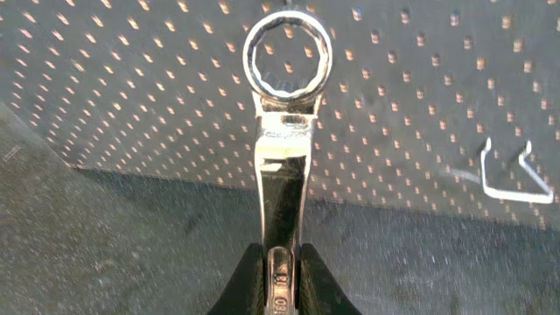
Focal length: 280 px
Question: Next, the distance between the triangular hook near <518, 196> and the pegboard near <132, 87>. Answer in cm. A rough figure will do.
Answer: 31 centimetres

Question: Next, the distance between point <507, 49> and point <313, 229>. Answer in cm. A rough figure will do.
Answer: 22 centimetres

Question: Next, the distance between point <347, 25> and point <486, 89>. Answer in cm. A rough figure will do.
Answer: 10 centimetres

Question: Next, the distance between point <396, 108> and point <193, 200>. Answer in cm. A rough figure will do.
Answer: 24 centimetres

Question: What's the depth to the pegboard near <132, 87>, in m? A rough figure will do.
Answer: 0.23 metres

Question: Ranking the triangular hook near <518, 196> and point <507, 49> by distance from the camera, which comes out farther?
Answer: the triangular hook near <518, 196>

